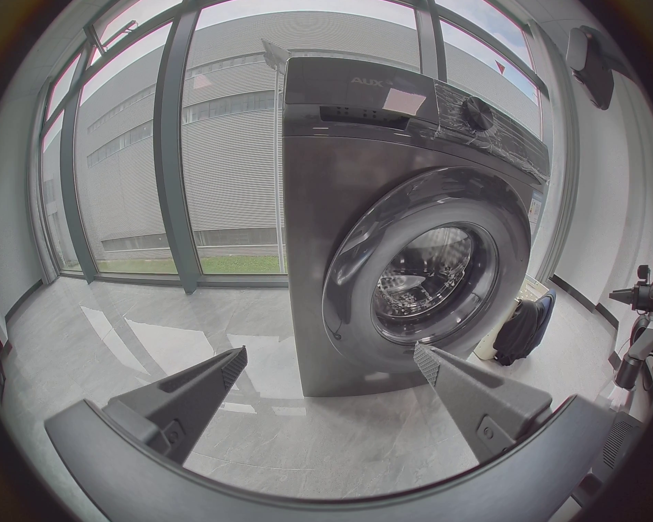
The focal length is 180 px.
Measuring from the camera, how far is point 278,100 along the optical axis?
69.4 centimetres

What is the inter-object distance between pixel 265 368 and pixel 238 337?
0.221 meters

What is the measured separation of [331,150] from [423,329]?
44.5 cm

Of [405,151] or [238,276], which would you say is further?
[238,276]

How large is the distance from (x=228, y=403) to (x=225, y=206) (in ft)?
3.159

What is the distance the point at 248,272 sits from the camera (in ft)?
3.703

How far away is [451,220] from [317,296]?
25.9 centimetres

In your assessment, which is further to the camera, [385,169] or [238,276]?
[238,276]

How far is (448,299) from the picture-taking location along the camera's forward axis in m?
0.430

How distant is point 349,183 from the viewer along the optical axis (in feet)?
0.764

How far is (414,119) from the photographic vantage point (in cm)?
18.5

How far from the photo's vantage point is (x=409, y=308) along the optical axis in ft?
1.451

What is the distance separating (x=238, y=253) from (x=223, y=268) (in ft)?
0.572

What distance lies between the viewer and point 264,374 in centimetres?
59.0

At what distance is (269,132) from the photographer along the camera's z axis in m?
0.771

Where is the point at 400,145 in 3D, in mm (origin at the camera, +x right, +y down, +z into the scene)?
(101, -159, 207)

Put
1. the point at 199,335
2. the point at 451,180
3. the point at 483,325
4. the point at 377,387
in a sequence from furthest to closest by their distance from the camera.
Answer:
the point at 199,335
the point at 377,387
the point at 483,325
the point at 451,180

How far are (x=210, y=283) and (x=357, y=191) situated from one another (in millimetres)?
1191

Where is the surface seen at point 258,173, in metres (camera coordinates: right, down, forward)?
(-0.362, -0.470, 0.863)

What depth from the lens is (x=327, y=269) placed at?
0.291 metres

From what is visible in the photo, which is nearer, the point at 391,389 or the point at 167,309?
the point at 391,389

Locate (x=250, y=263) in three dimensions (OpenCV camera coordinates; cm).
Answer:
(-49.0, 1.4, 109.9)

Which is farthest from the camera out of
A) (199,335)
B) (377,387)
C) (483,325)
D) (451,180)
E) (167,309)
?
(167,309)
